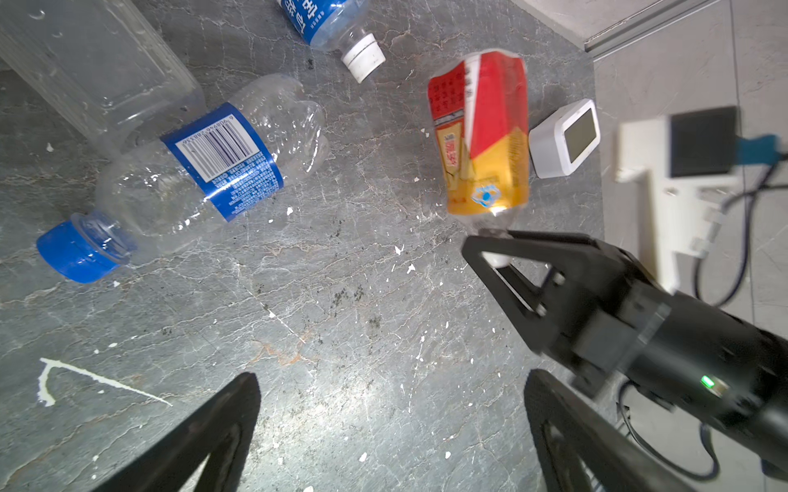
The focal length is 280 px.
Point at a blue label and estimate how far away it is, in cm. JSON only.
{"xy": [220, 149], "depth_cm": 15.3}
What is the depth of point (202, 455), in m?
0.069
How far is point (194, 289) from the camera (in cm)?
19.0
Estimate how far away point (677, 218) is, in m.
0.144
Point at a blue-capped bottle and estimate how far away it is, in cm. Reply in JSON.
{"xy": [187, 181], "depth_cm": 14.6}
